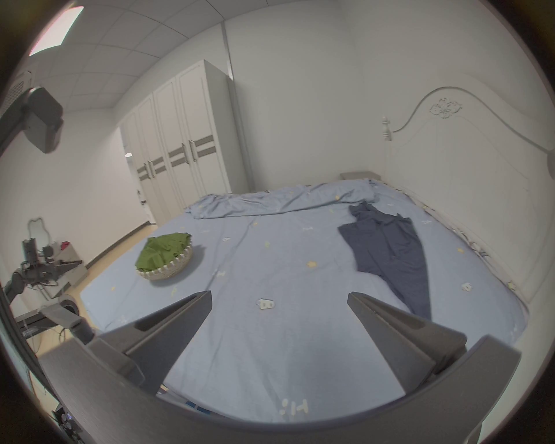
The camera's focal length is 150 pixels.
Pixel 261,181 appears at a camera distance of 197 cm.
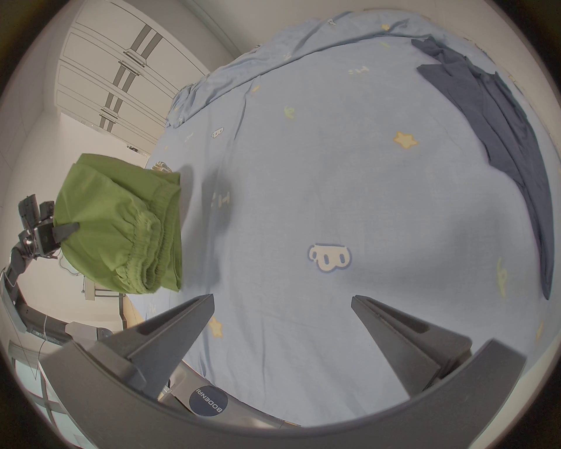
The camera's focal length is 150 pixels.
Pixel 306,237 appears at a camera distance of 20 cm.
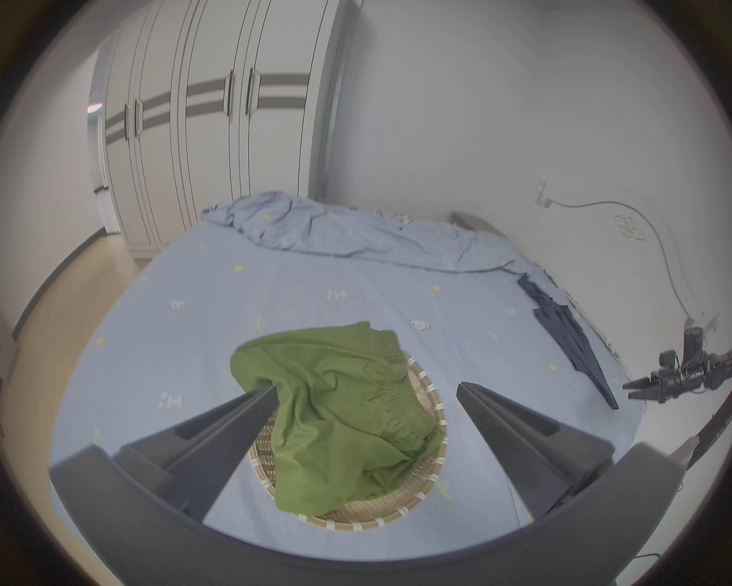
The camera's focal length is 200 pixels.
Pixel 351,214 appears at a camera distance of 82 cm.
